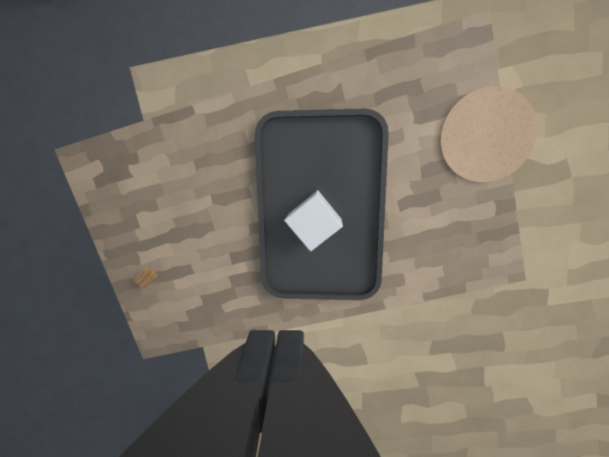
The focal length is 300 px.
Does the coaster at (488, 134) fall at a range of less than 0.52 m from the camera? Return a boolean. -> True
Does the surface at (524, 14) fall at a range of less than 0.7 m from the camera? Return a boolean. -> True
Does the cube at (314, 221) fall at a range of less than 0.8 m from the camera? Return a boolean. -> True
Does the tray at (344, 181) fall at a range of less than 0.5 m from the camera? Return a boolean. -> True
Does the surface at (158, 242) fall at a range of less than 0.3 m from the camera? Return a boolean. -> False
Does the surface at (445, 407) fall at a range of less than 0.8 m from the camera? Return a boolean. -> True
